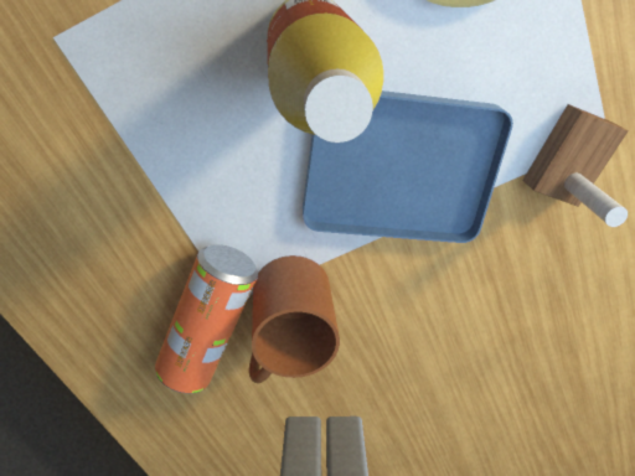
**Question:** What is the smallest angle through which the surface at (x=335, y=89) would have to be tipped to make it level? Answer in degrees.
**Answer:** 0

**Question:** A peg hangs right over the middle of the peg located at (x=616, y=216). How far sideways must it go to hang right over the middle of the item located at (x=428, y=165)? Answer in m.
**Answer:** 0.14

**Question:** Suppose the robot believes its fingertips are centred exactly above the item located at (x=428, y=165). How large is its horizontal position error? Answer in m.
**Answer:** 0.12

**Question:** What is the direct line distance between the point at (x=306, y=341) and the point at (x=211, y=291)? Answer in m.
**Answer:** 0.10

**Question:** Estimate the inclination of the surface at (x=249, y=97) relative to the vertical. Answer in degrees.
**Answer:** 90

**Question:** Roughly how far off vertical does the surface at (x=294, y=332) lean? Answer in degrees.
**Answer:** 0

